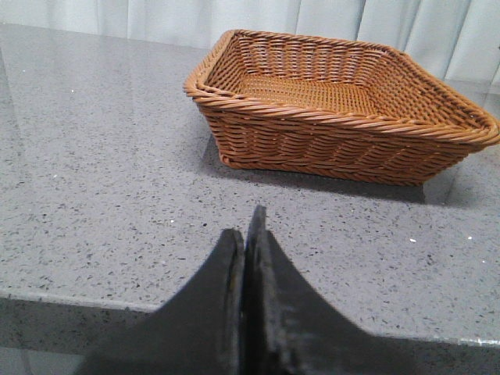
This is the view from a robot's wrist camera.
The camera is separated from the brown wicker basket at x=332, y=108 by 46.4 cm.
